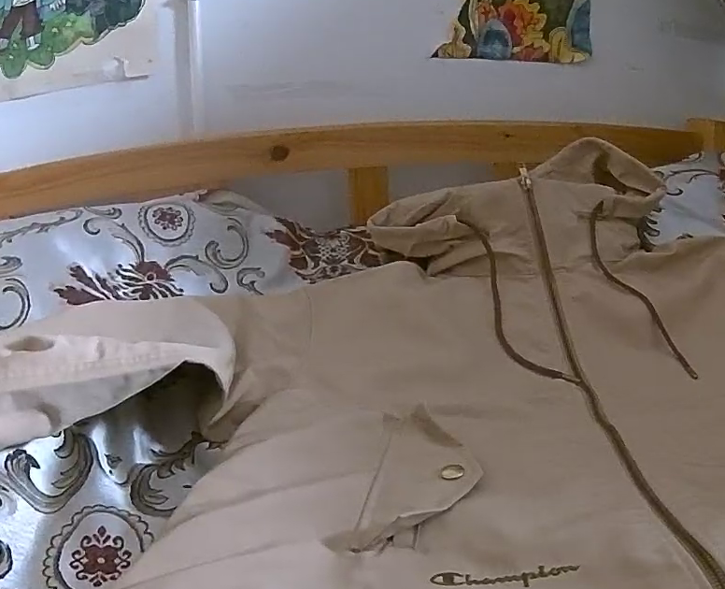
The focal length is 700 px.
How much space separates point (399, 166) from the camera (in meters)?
0.826

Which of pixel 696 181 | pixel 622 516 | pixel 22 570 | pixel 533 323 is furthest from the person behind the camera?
pixel 696 181

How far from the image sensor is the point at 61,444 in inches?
16.19

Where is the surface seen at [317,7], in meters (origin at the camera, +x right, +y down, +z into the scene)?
(-0.059, -0.374, 0.841)

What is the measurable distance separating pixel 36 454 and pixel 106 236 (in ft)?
1.204

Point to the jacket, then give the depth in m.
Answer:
[571, 458], 0.430 m

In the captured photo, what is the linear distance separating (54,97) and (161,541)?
72.3cm

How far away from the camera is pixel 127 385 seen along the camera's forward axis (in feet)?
1.327

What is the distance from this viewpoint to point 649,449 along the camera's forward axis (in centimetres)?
43.4

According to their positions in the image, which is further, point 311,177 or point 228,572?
point 311,177

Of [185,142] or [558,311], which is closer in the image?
[558,311]

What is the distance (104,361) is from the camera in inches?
15.61

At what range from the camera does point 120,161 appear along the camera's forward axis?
809mm

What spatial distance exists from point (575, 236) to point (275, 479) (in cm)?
40.1

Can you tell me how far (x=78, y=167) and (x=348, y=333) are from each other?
437 mm

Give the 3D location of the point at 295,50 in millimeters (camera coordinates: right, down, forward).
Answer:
(-85, -317, 851)

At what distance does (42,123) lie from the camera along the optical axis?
849 mm

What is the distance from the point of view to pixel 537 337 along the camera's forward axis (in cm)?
57.8
